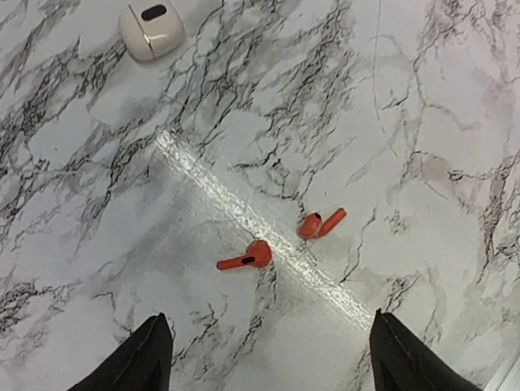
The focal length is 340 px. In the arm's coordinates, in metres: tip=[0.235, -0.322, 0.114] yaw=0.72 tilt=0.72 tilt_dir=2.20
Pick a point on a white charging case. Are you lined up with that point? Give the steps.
White charging case: pixel (151, 25)
Spot straight below the gripper: (259, 296)
Gap right in the picture ≈ -0.075 m
Gap up in the picture ≈ 0.178 m
Picture right, in the arm's axes = (cos(yaw), sin(yaw)) = (cos(0.72), sin(0.72)) = (0.752, 0.659)
Picture up, in the arm's axes = (-sin(yaw), cos(yaw)) = (-0.659, 0.752)
Move = gap right × picture right + gap up × picture up = -0.075 × (0.752, 0.659) + 0.178 × (-0.659, 0.752) = (-0.174, 0.084) m
Goal = tip + move = (0.235, -0.322) + (-0.174, 0.084) = (0.061, -0.238) m
Distance to move = √((-0.174)² + 0.084²) = 0.193 m
Lined up (within 0.02 m)? 0.193 ≥ 0.02, so no
